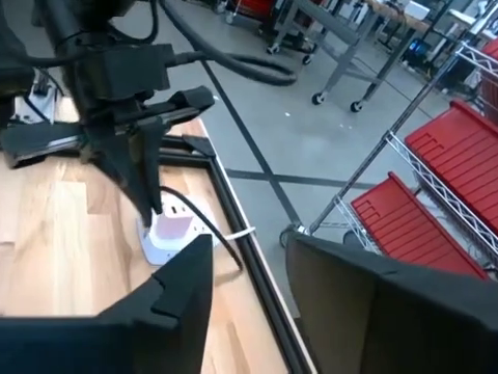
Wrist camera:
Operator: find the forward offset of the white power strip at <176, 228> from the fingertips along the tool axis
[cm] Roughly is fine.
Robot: Around 31 cm forward.
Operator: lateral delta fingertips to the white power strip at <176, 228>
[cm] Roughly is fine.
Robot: Roughly 6 cm to the left.
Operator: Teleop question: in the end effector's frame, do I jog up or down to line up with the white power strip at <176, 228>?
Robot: Move the gripper down.
